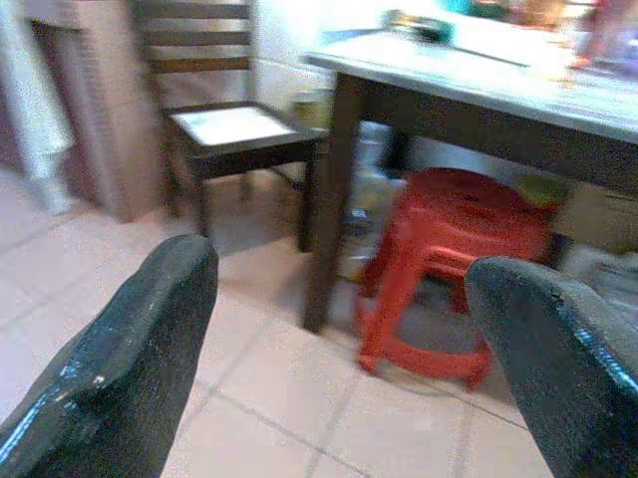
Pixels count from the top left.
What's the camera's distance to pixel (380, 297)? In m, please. 0.901 m
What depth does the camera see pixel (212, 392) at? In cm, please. 92.6 cm
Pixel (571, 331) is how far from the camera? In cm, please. 6.8 cm
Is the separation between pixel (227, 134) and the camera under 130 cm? yep
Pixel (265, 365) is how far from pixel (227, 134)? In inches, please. 23.3 in
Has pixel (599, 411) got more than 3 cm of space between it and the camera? yep
